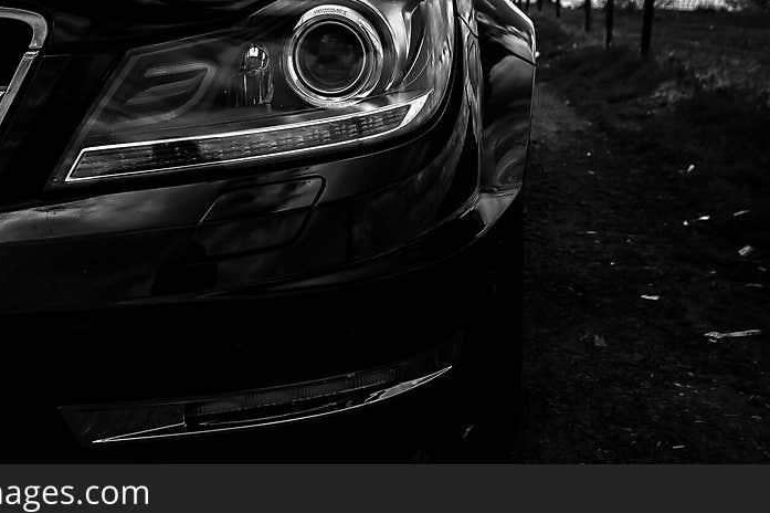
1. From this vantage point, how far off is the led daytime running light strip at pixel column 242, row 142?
1.61 metres
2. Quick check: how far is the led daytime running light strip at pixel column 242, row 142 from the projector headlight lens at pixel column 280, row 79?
0.11 metres
